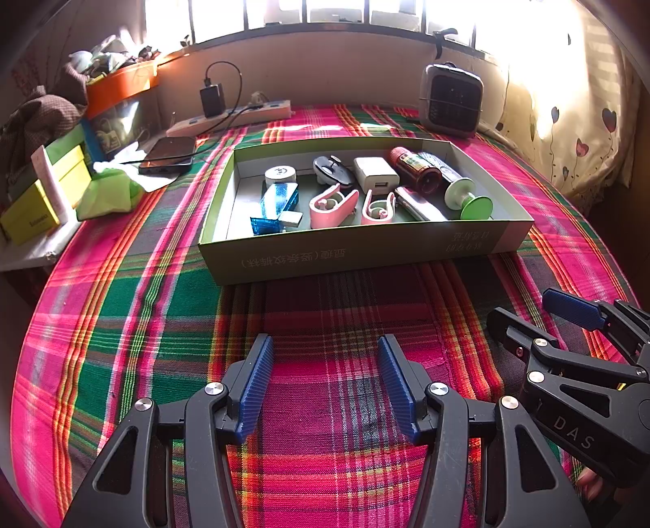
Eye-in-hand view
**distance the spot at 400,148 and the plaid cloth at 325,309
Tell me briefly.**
About 18 centimeters.

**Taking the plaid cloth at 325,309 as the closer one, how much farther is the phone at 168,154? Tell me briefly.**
Roughly 13 centimeters.

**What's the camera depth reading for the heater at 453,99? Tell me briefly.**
About 31 centimeters from the camera.

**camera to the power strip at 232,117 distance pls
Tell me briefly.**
Roughly 37 centimeters.

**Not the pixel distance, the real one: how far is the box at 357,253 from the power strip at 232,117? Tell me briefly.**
About 41 centimeters.

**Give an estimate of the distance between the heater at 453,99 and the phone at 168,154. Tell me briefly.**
My estimate is 46 centimeters.

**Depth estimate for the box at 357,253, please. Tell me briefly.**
14 centimeters, roughly.

